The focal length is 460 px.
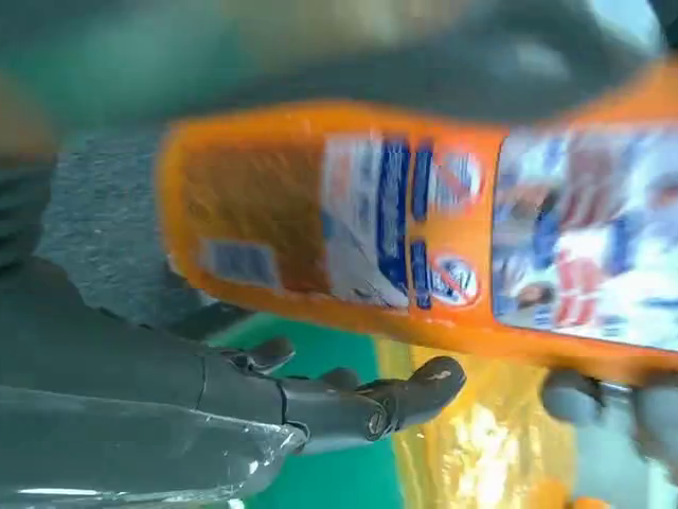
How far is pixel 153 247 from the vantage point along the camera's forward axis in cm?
94.7

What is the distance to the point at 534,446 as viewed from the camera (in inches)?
20.48

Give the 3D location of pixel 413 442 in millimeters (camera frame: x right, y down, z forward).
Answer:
(59, 149, 359)

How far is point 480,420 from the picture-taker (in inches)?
16.83

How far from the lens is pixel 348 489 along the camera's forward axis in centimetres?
32.0

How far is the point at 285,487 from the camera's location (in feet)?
0.930

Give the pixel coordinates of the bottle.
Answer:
[494,233]

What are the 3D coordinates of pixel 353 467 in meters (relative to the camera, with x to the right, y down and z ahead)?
(0.010, 0.150, 0.320)

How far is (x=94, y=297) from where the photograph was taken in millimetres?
879

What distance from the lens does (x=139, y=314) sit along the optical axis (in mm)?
936

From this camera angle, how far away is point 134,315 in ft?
3.050
